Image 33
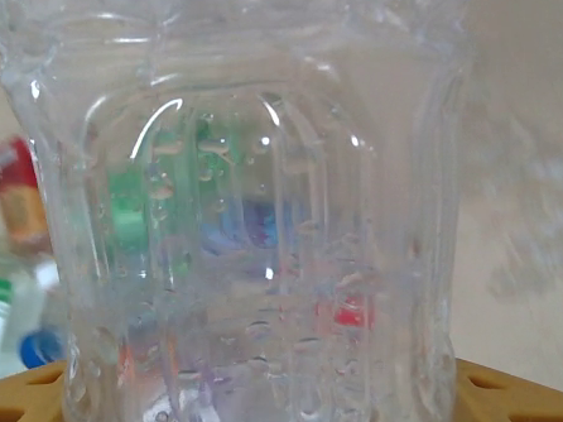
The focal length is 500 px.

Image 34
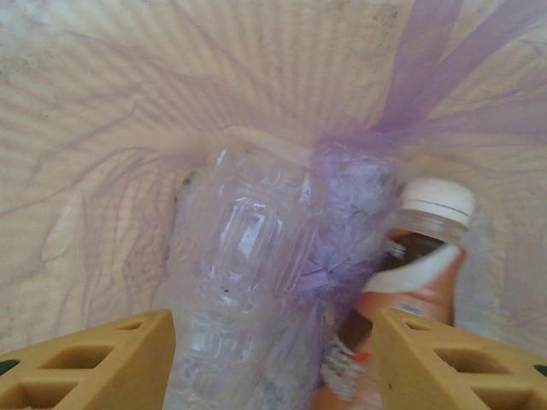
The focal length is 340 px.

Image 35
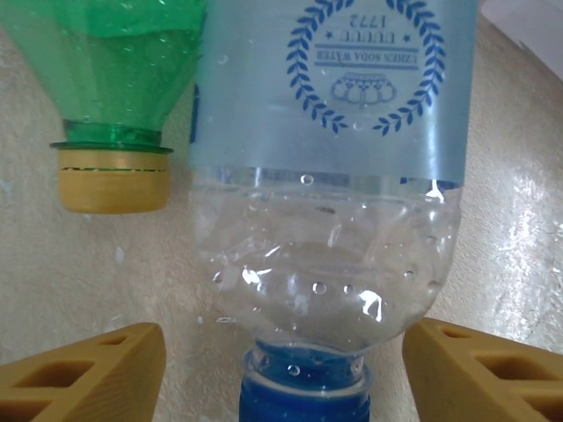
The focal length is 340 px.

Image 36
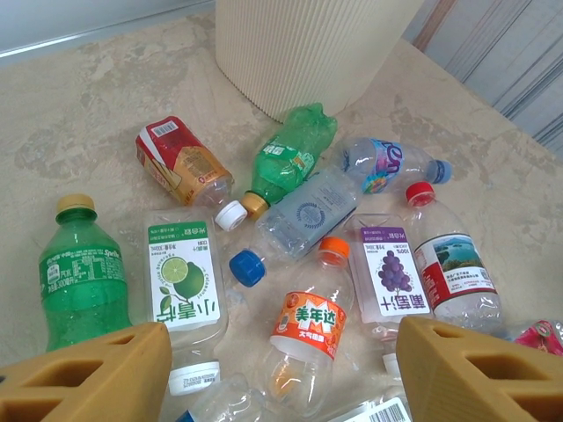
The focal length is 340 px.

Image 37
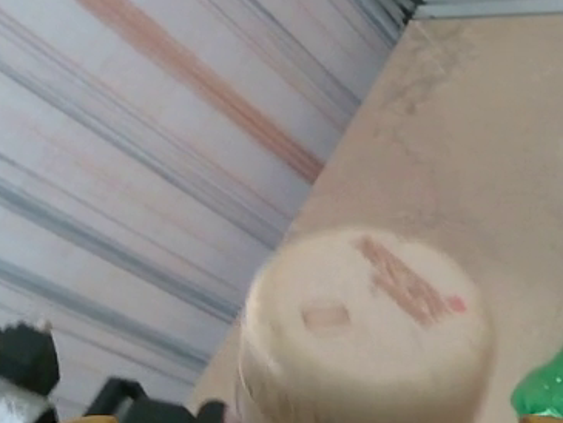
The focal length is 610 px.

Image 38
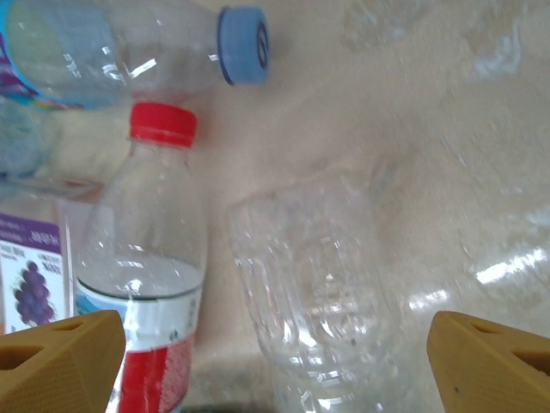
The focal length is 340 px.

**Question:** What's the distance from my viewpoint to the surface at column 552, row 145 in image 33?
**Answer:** About 13.0 inches

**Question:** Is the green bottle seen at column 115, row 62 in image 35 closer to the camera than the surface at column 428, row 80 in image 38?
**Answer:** Yep

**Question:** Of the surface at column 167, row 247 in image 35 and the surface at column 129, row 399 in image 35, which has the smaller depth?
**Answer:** The surface at column 129, row 399 in image 35

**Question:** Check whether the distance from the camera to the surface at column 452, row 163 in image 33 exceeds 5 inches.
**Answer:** Yep

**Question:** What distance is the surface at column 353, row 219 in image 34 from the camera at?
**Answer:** About 7.5 inches

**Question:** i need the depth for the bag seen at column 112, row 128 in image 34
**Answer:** About 4.5 inches

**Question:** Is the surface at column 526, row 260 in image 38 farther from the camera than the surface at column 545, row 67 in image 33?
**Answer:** Nope

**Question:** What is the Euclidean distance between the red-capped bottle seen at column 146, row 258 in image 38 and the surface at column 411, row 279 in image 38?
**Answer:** About 5.1 inches

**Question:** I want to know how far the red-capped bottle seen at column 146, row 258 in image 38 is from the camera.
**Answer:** About 6.3 inches

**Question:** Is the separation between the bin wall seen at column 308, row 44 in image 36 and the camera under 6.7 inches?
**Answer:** Nope

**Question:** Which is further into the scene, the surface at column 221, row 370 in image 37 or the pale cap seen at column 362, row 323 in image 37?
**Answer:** The surface at column 221, row 370 in image 37

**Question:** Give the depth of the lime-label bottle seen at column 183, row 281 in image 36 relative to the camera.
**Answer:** About 11.5 inches

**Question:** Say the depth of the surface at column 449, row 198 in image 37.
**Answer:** About 23.7 inches

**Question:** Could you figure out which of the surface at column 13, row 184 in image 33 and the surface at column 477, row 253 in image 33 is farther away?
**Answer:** The surface at column 13, row 184 in image 33

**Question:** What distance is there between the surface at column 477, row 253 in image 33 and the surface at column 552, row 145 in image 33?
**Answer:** About 3.4 inches

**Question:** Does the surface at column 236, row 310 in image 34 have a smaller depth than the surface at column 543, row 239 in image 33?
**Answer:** Yep

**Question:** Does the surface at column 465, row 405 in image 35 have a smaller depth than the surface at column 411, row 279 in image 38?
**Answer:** Yep

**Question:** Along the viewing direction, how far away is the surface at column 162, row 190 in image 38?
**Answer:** About 6.6 inches

